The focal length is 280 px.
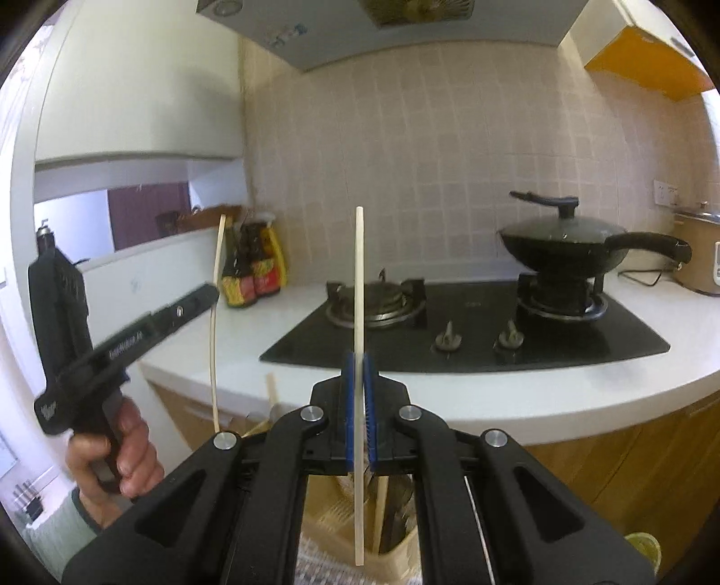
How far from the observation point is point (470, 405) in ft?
0.930

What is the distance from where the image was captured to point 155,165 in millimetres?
614

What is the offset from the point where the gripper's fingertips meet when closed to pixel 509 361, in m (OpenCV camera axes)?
(0.208, 0.060, 0.210)

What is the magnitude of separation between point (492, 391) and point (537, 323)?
20.9cm

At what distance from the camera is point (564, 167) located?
593 millimetres

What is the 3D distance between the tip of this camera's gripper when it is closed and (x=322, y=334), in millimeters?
406

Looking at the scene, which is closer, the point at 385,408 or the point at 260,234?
the point at 385,408

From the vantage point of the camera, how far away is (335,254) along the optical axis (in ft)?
2.972

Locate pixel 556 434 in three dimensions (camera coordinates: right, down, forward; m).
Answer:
(0.234, 0.168, 0.233)

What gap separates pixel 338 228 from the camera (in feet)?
2.870

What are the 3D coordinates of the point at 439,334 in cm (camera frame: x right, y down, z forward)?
(13.6, 7.1, 45.6)

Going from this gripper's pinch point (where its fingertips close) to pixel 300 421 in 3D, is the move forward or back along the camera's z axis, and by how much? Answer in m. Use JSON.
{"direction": "back", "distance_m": 0.055}

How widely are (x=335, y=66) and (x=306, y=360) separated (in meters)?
0.895

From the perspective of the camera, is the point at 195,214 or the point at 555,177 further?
the point at 195,214

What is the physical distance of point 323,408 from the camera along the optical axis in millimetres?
81

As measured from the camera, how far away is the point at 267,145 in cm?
84.8

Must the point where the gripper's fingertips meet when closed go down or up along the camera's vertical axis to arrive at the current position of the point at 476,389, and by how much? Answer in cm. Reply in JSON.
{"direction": "down", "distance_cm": 8.3}

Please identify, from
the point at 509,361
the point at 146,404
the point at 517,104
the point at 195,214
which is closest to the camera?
the point at 509,361

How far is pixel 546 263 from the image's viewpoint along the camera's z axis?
1.373ft

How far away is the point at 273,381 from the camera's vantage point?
0.884ft

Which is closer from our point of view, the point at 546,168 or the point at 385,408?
the point at 385,408

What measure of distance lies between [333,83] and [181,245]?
687mm

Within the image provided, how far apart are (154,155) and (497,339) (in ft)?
3.021

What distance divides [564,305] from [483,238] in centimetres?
36.8

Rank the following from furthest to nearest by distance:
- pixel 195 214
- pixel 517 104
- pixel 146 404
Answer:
1. pixel 195 214
2. pixel 517 104
3. pixel 146 404

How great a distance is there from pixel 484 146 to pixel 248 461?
85.3 centimetres

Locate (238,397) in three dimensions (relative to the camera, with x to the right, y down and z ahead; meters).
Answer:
(-0.184, 0.159, 0.371)
